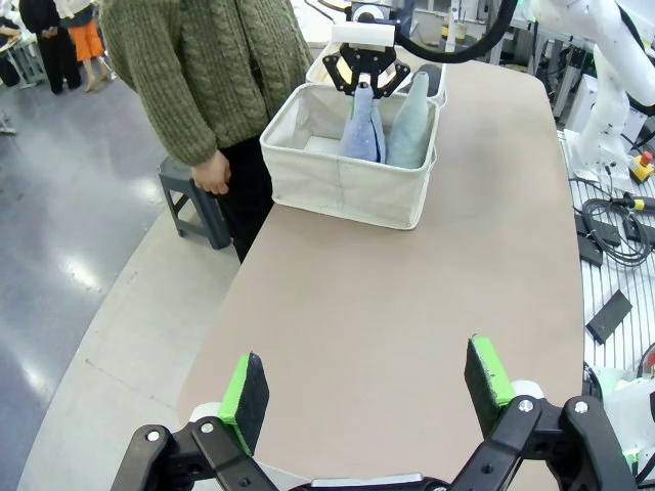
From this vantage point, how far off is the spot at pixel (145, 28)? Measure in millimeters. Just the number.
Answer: 535
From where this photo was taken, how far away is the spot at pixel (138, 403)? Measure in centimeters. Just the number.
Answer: 129.4
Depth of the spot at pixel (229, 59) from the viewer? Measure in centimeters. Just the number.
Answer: 67.2
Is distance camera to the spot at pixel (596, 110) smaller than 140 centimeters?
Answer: yes
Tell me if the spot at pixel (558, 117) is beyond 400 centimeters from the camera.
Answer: no
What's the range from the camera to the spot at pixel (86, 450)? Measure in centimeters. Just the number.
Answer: 116.4
